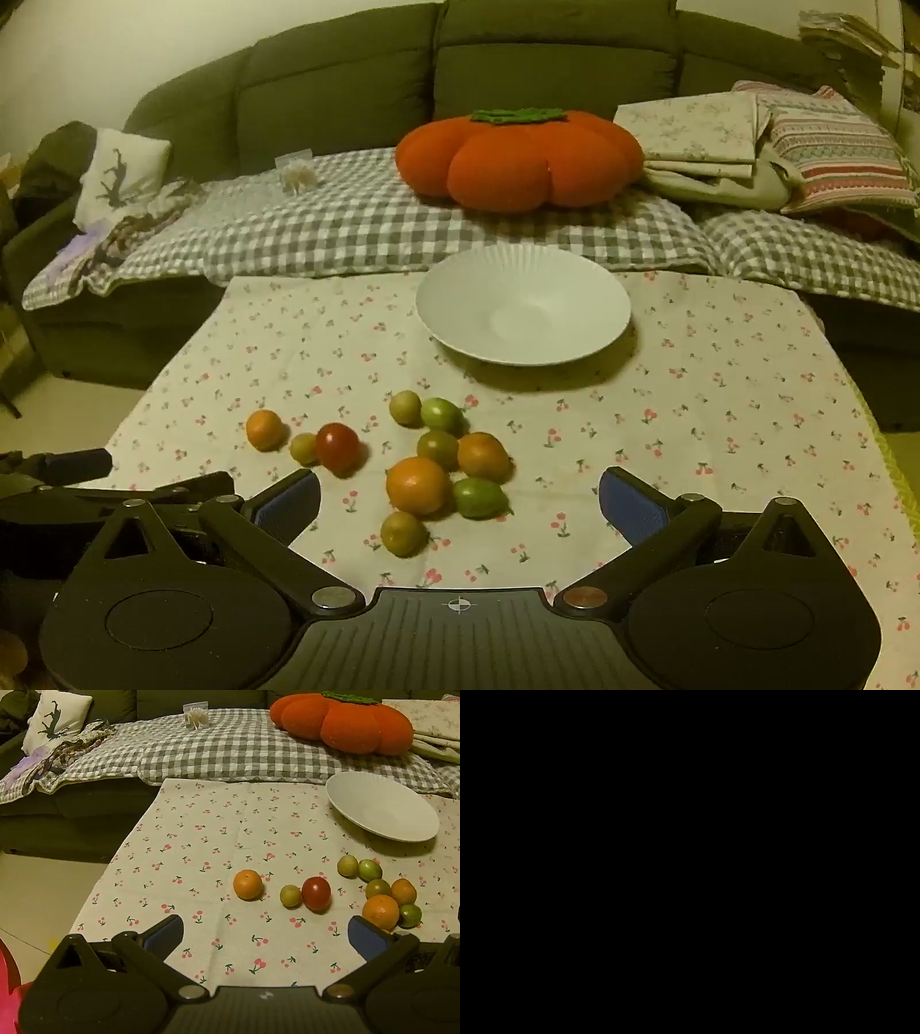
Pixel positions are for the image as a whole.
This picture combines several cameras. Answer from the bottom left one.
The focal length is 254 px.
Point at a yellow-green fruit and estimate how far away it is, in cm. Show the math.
Location: (290, 895)
Edges: (288, 885), (292, 908)
Size in the image = sqrt((292 - 288)^2 + (908 - 885)^2) = 23 px
Real size ≈ 2.7 cm
Depth = focal length * real size / size in the image = 254 * 2.7 / 23 = 29.8 cm
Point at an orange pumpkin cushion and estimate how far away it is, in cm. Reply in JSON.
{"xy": [344, 720], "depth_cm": 43.8}
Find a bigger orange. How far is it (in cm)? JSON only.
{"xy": [380, 911], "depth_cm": 24.2}
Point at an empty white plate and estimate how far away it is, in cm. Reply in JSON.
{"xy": [383, 807], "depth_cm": 43.4}
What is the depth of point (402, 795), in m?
0.432
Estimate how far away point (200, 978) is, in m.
0.220
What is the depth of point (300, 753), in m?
0.493
